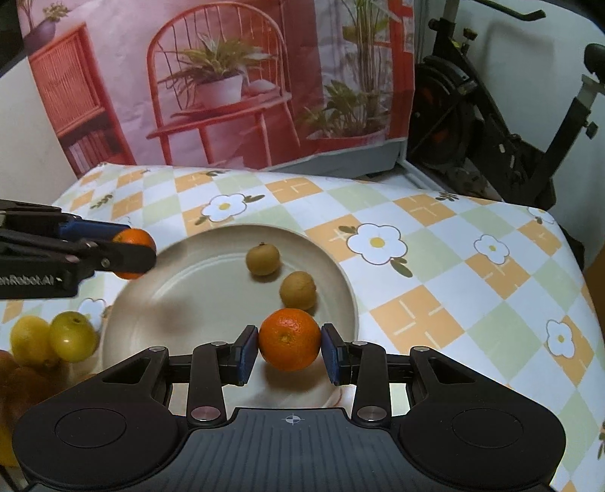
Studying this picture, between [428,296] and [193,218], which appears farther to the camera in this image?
[193,218]

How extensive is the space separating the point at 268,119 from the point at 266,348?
0.84 metres

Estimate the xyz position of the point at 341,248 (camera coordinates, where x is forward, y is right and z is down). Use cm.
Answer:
(25.5, 4.7, -1.5)

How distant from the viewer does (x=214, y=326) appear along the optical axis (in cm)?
21.0

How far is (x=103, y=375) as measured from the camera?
6.5cm

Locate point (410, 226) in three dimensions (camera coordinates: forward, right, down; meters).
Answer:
(0.266, 0.122, -0.038)

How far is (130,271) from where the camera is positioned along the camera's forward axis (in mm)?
155

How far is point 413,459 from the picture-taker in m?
0.04

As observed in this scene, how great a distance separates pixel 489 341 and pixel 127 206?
46.2 centimetres

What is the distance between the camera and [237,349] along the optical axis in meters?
0.10

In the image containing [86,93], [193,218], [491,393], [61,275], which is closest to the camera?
[491,393]

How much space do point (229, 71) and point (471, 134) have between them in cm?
86.4

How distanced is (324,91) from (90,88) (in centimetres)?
72.5

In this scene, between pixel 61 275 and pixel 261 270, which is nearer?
pixel 61 275

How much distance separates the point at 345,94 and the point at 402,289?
33.72 inches

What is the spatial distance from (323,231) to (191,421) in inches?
9.27

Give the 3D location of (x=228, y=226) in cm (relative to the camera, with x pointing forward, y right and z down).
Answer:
(25.2, -5.6, -3.5)

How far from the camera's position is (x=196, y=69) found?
0.62 m

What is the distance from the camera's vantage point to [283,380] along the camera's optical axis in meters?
0.17

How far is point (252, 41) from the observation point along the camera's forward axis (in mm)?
611

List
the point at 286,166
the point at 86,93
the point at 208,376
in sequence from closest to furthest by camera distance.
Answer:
the point at 208,376, the point at 86,93, the point at 286,166

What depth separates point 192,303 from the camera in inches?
8.90

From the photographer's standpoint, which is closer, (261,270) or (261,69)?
(261,270)
